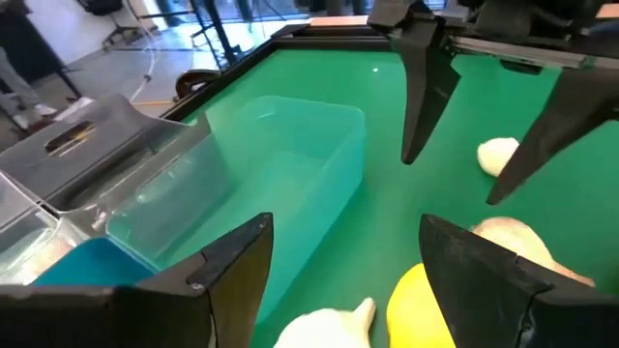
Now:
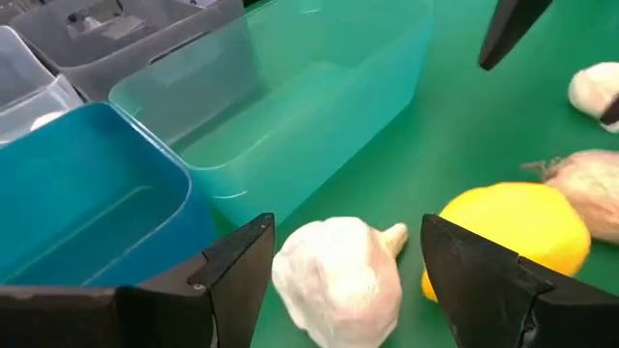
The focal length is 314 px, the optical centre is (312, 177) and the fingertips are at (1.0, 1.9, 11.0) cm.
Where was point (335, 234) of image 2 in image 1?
[314, 326]
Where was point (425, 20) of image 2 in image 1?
[358, 127]
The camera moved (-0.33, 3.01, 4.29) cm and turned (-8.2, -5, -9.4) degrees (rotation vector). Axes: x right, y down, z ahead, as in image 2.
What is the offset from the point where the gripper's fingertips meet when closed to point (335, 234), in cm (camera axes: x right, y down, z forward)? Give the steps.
Same point in image 1: (314, 326)
Lens distortion: small
Corrected for the turn = (314, 326) rotated by (8.2, 5, 9.4) degrees = (321, 275)
Shift in y = 275 - 234 = 41 px
Pixels from centre = 275 - 177 = 98 px
Depth = (focal length · move down - pixels from centre · move ahead) / shift = (314 · 3.01 - 98 · 4.29) / 41 = (945.14 - 420.42) / 41 = 524.72 / 41 = 12.8 cm
Right of the camera = (x - centre x) · depth / focal length = (335 - 312) · 12.8 / 314 = 0.9 cm
Down from the camera = (y - centre y) · depth / focal length = (234 - 177) · 12.8 / 314 = 2.3 cm
Offset = (right, down, depth) - fingertips = (0.9, 2.3, 12.8) - (1.0, 1.9, 11.0) = (-0.1, 0.4, 1.8) cm
Would the fingertips close on that exact spot? no
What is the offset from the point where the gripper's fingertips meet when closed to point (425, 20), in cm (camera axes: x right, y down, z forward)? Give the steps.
Same point in image 1: (358, 127)
Lens distortion: small
Corrected for the turn = (358, 127) rotated by (8.2, 5, 9.4) degrees = (400, 89)
Shift in y = 89 - 20 = 69 px
Pixels from centre = 89 - 177 = -88 px
Depth = (focal length · move down - pixels from centre · move ahead) / shift = (314 · 3.01 - (-88) · 4.29) / 69 = (945.14 - (-377.52)) / 69 = 1322.66 / 69 = 19.2 cm
Right of the camera = (x - centre x) · depth / focal length = (425 - 312) · 19.2 / 314 = 6.9 cm
Down from the camera = (y - centre y) · depth / focal length = (20 - 177) · 19.2 / 314 = -9.6 cm
Offset = (right, down, depth) - fingertips = (6.9, -9.6, 19.2) - (1.0, 1.9, 11.0) = (5.9, -11.5, 8.2) cm
Would the fingertips close on that exact spot? no
